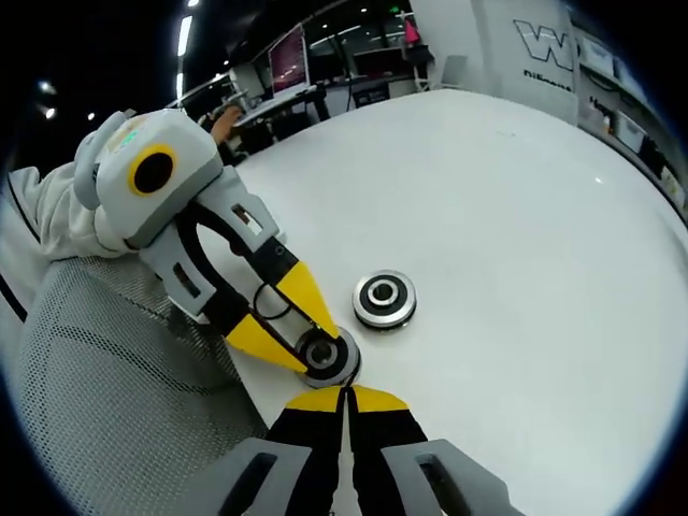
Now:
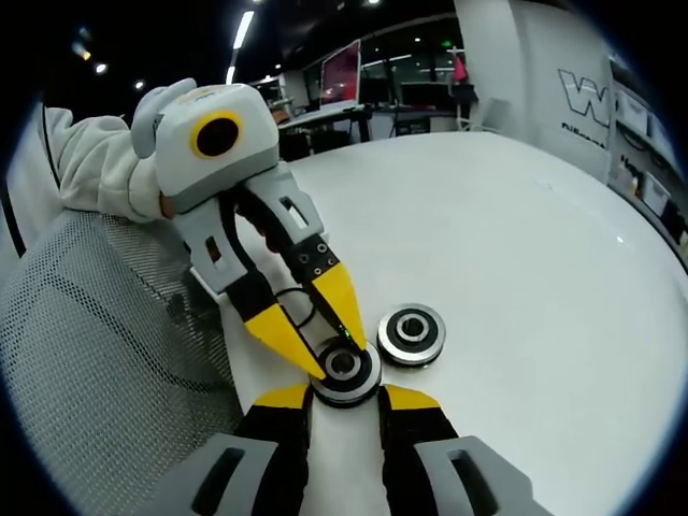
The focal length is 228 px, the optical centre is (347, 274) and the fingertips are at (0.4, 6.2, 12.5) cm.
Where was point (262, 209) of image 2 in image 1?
[218, 221]
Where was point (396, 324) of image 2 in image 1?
[367, 292]
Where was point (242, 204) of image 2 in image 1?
[200, 219]
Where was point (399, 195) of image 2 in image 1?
[358, 169]
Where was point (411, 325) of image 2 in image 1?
[381, 290]
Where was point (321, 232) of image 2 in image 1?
[277, 233]
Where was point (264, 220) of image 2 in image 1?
[223, 231]
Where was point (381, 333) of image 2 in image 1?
[355, 303]
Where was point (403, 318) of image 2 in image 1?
[373, 286]
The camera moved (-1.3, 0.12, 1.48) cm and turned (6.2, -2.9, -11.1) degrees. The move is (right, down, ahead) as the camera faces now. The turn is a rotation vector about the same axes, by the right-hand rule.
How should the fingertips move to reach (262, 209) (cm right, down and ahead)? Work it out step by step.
Same point in image 1: (218, 221)
Lens distortion: too large to triangulate
Depth ~ 13.3 cm
Right of the camera ~ -5.3 cm
Down from the camera ~ -4.2 cm
From the fingertips = (right, down, depth) - fingertips = (-5.3, -4.2, 13.3) - (0.4, 6.2, 12.5) = (-5.7, -10.4, 0.8) cm
If I closed now, would that point be between the fingertips? no
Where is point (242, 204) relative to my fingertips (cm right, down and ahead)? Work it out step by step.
Same point in image 1: (200, 219)
Lens distortion: too large to triangulate
Depth ~ 14.2 cm
Right of the camera ~ -7.3 cm
Down from the camera ~ -4.9 cm
From the fingertips = (right, down, depth) - fingertips = (-7.3, -4.9, 14.2) - (0.4, 6.2, 12.5) = (-7.7, -11.1, 1.7) cm
If I closed now, would that point be between the fingertips? no
